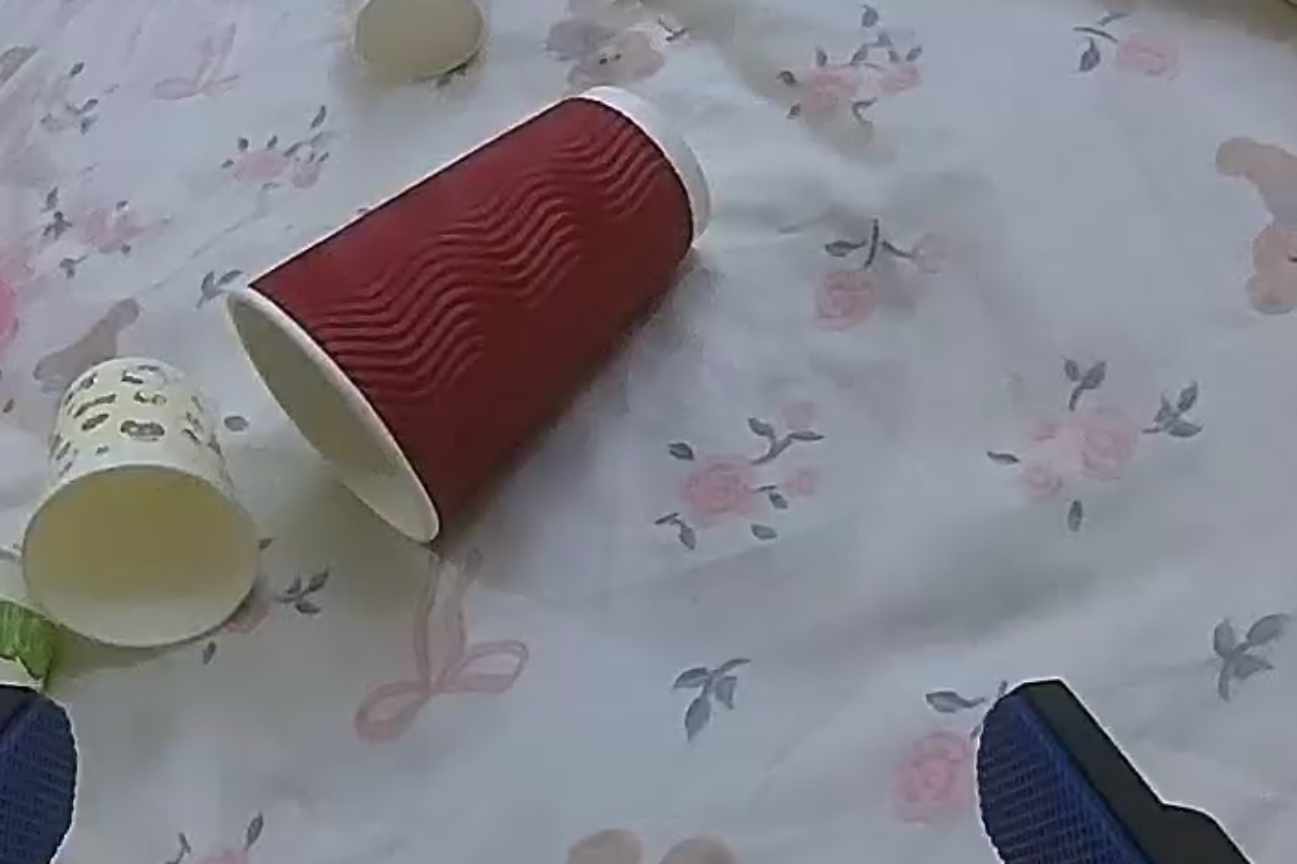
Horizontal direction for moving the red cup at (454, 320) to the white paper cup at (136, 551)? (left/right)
Left
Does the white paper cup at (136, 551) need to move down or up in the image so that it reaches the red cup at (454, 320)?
Up
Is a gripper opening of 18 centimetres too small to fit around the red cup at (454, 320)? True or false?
False
